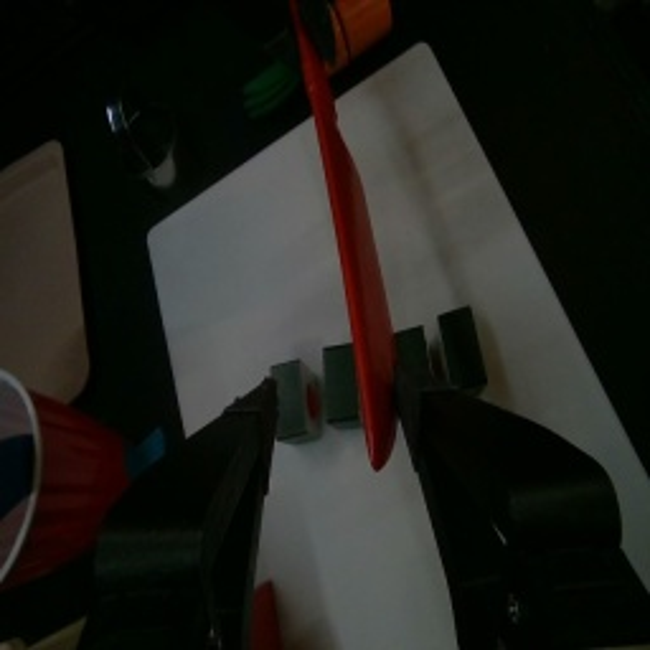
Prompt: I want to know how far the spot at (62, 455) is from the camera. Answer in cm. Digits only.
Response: 22.4

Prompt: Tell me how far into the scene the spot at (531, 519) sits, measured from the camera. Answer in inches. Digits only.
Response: 2.8

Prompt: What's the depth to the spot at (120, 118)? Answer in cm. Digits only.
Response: 32.1

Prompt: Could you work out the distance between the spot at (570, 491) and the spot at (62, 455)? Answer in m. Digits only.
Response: 0.252

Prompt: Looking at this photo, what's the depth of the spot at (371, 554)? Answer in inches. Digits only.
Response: 9.1

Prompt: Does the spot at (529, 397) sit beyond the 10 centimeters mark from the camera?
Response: yes

